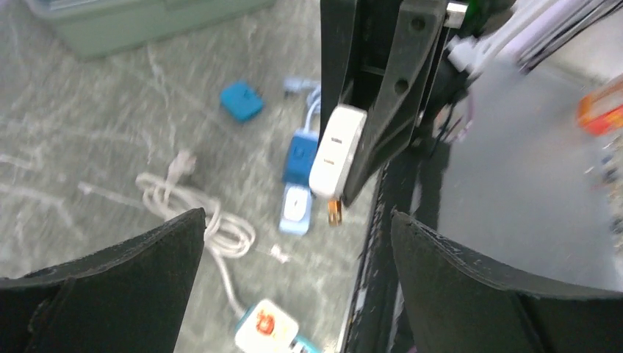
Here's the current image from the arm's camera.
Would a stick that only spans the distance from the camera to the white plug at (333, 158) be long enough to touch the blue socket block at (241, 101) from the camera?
No
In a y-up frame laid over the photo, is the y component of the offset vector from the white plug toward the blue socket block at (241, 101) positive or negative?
Positive
